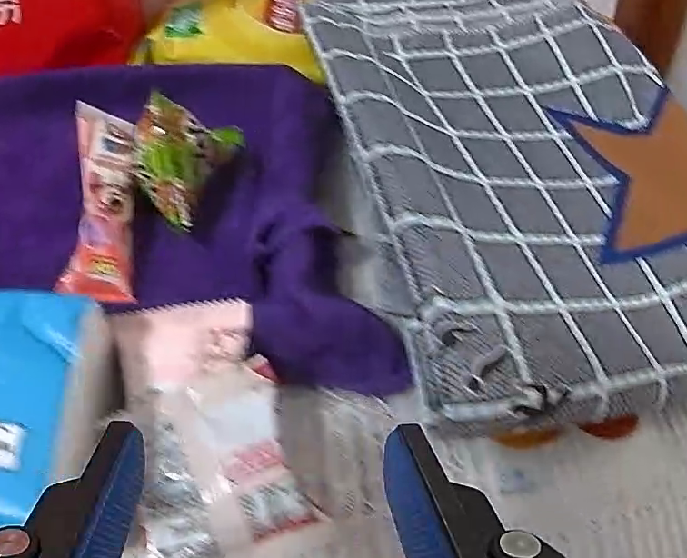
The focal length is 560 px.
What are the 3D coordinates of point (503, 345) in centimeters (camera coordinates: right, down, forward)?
(6.2, 2.5, 20.8)

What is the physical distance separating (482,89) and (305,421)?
0.252 meters

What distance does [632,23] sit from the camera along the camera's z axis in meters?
0.468

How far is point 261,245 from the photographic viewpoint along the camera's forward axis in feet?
0.768

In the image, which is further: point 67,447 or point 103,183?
point 103,183

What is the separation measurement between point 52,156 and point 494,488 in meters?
0.305

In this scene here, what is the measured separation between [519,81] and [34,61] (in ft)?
1.094

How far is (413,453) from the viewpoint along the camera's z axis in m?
0.101

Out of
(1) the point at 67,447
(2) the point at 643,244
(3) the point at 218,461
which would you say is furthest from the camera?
(2) the point at 643,244

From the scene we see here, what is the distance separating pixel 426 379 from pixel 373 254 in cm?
8.2

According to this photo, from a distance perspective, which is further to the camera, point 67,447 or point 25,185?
point 25,185

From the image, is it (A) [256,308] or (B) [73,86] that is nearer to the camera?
(A) [256,308]

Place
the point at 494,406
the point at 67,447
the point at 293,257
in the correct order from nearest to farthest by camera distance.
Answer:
the point at 67,447
the point at 494,406
the point at 293,257

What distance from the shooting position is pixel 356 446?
0.213 m

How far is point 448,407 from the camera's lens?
190mm

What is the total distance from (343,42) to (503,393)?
22.2cm

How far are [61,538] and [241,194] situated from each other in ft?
0.779

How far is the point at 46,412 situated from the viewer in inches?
5.74

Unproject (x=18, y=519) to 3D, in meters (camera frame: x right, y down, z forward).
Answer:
(-0.088, 0.067, 0.126)

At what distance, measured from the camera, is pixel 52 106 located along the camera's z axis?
32.7 centimetres

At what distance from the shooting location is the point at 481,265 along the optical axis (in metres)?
0.232

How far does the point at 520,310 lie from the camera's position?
0.225m

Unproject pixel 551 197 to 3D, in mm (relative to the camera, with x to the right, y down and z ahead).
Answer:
(117, -45, 296)
